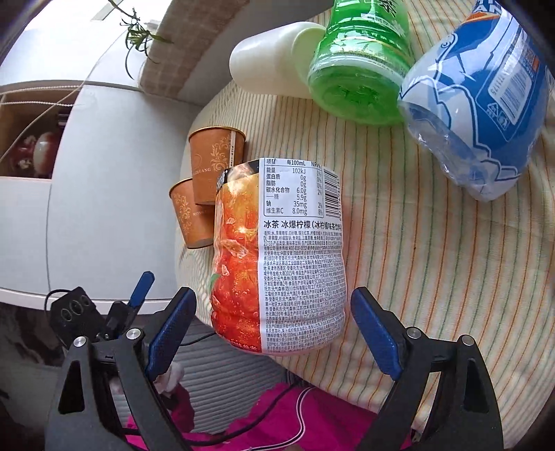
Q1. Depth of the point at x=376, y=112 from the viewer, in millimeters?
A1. Approx. 99 mm.

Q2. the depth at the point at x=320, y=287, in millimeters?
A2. Approx. 94 mm.

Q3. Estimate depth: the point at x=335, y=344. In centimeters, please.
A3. Approx. 13.3 cm.

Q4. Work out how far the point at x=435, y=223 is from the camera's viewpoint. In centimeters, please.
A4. Approx. 9.2 cm.

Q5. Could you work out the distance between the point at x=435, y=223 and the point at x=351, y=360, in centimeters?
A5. Approx. 10.4 cm.

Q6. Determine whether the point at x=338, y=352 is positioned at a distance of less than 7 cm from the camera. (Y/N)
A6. N.

